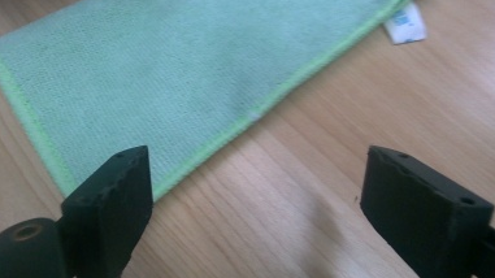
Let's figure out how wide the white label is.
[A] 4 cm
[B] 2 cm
B
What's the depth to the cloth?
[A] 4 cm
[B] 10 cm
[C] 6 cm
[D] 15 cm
D
